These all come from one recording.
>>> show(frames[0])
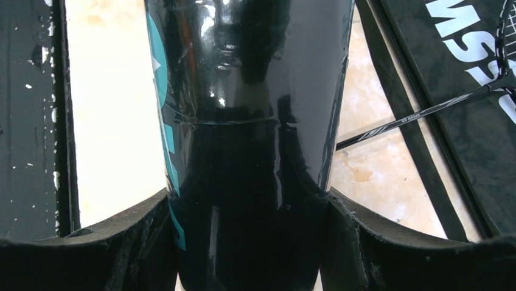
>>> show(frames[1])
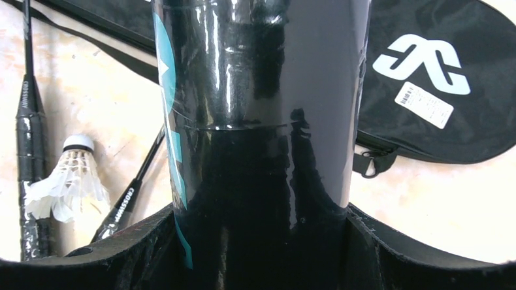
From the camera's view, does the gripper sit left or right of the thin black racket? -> right
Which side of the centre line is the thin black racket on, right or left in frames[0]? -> right
